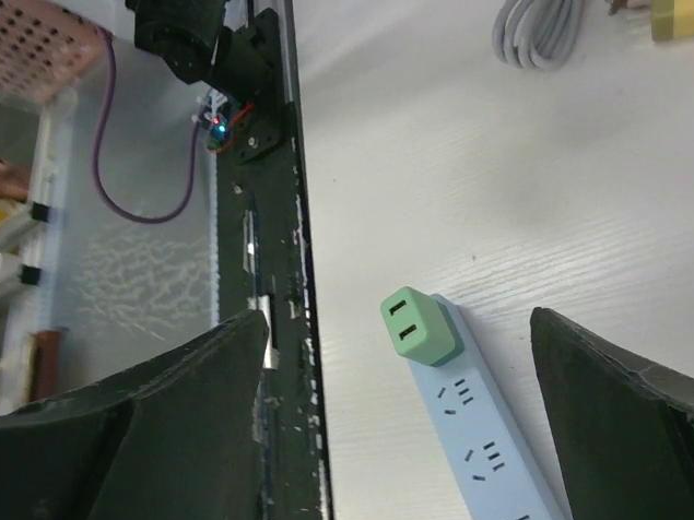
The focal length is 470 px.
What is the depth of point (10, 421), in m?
0.061
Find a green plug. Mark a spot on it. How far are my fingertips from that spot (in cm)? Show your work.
Where the fingertips would meet: at (395, 317), depth ≈ 15.0 cm
Green plug: at (424, 335), depth ≈ 27.4 cm
Ahead = object depth - fingertip depth = 27.4 - 15.0 = 12.4 cm
Right of the fingertips ≈ 1.5 cm
Down from the fingertips ≈ 2.5 cm
Straight-line distance = √(ahead² + right² + down²) = √(12.4² + 1.5² + 2.5²) = 12.7 cm
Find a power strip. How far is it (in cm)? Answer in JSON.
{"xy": [504, 488], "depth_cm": 27.0}
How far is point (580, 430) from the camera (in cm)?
10.8
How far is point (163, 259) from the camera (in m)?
0.551
